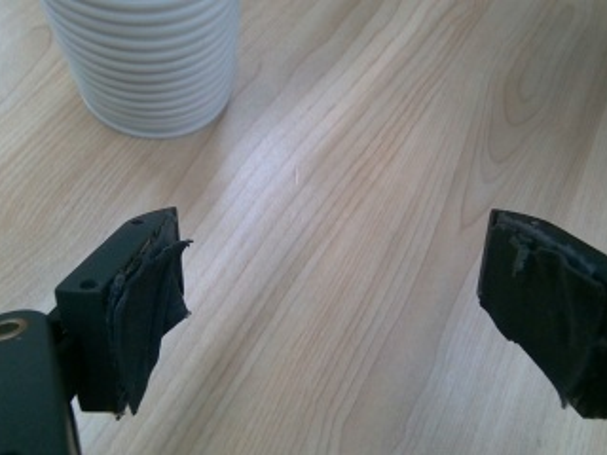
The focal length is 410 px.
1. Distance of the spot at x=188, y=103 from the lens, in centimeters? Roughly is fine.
17 cm.
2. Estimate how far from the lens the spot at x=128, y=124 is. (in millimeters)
175 mm.
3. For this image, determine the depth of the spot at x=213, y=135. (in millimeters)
191 mm.
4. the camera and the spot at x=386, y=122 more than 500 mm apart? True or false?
False.
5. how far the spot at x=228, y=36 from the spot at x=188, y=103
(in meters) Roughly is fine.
0.03 m.
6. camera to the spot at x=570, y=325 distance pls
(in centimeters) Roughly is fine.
7 cm.
